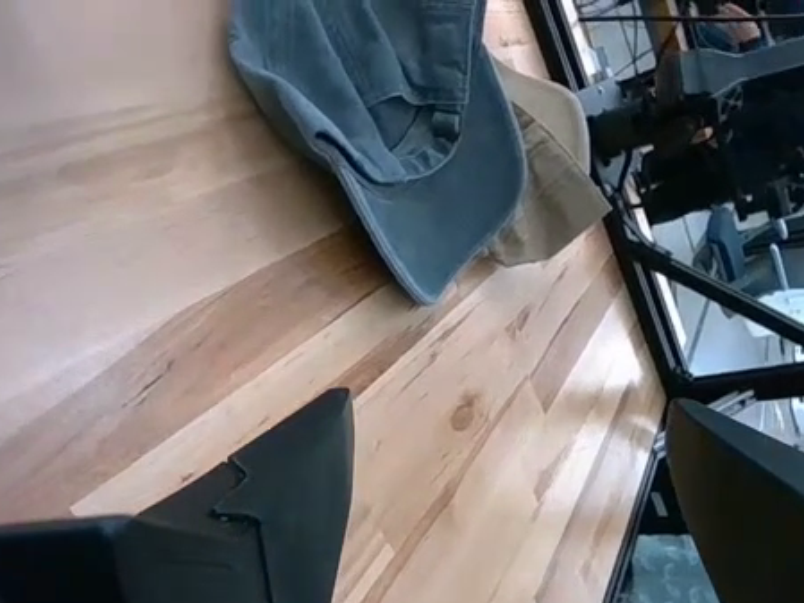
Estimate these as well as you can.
find the forward offset of the cap at pixel (x=398, y=126) from the fingertips along the tool axis
31.6 cm

Find the gripper displacement, left-right and up-down in the camera view, that aligns it with the cap at pixel (x=398, y=126).
7.3 cm to the left, then 5.0 cm up

